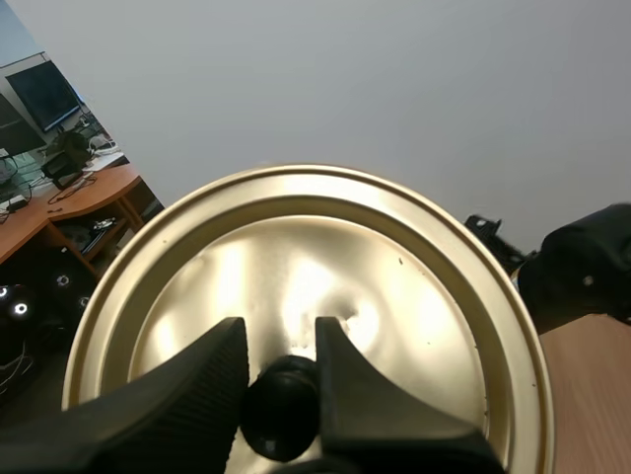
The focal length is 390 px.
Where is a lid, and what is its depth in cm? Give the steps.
Position in the image: (279, 247)
Opposite edges: (106, 273), (535, 335)
Span in pixels = √((535 - 106)² + (335 - 273)²) = 433 px
Actual span ≈ 15.4 cm
Depth = focal length · actual span / span in pixels = 390 · 15.4 / 433 = 13.9 cm
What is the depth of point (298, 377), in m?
0.111
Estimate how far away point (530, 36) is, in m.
0.356
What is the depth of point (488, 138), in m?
0.426
